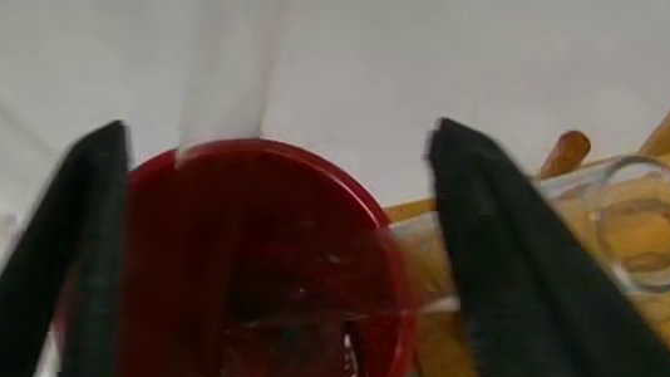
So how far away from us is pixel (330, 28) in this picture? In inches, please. 12.3
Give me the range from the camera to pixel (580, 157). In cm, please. 21.4
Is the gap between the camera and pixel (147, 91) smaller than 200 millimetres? No.
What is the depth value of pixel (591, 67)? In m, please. 0.305
